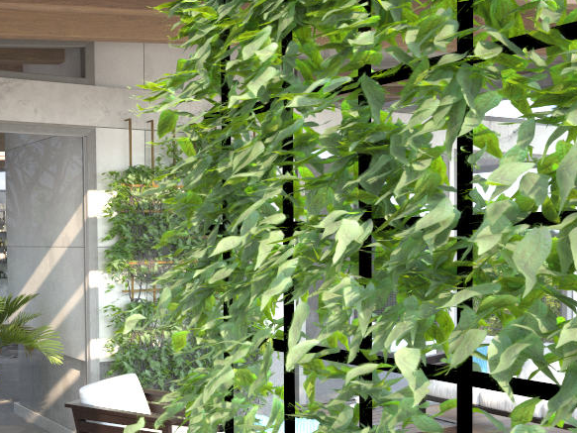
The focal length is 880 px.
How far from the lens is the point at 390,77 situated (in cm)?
130

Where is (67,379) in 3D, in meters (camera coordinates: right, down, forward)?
(-1.77, 1.31, 6.87)

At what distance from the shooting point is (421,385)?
3.77ft

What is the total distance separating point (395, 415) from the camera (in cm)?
124

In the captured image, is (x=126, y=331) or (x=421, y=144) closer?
(x=421, y=144)

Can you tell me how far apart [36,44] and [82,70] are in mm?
429

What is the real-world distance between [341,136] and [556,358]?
1.58 feet

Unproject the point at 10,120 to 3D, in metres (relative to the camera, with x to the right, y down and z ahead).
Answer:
(-2.12, -0.73, 6.62)

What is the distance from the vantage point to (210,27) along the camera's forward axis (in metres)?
1.53

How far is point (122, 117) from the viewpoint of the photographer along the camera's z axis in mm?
7160

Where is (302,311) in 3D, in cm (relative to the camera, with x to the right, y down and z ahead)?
(2, 14, 129)

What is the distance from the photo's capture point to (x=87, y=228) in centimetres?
698

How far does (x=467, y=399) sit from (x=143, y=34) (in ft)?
19.6

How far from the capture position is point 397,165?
126 centimetres

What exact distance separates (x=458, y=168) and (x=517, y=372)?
0.89 feet

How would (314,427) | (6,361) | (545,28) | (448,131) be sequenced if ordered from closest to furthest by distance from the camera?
(545,28)
(448,131)
(314,427)
(6,361)

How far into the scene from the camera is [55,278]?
684cm

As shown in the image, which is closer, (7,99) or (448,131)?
(448,131)

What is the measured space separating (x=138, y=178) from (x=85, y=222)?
1.85ft

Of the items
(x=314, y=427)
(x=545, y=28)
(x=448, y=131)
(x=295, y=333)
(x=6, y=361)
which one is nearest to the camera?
(x=545, y=28)

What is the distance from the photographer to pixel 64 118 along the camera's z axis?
6873 mm

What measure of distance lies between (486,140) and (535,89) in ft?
0.48
